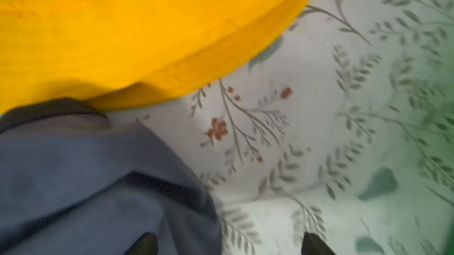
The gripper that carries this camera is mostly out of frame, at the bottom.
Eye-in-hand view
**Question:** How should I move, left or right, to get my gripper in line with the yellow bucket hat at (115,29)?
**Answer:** left

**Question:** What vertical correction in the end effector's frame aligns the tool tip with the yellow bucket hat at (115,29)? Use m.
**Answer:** up: 0.084m

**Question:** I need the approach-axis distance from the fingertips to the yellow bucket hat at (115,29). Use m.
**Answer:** 0.064m

